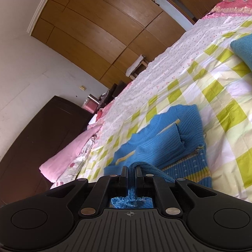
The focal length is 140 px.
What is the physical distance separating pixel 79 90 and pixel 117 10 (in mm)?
1393

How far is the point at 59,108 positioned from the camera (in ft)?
5.148

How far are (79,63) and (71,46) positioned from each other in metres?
0.365

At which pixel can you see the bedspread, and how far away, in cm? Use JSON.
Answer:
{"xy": [237, 116], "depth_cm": 20.7}

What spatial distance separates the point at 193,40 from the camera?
62.7cm

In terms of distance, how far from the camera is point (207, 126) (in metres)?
0.267

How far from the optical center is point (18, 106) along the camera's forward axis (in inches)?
51.57

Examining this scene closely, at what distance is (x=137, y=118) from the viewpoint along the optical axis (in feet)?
2.049

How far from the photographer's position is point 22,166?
38.18 inches

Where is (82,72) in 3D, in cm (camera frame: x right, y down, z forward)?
(-78.2, -96.3, 240.9)

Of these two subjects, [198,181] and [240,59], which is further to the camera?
[240,59]

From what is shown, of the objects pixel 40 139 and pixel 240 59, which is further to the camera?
pixel 40 139

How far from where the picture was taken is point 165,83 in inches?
24.14

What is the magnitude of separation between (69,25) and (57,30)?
0.266m

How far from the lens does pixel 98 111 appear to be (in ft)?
5.516

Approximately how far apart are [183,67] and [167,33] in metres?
1.728

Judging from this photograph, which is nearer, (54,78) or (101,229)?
(101,229)

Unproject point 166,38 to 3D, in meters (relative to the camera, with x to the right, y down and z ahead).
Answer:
(0.601, -1.333, 1.843)
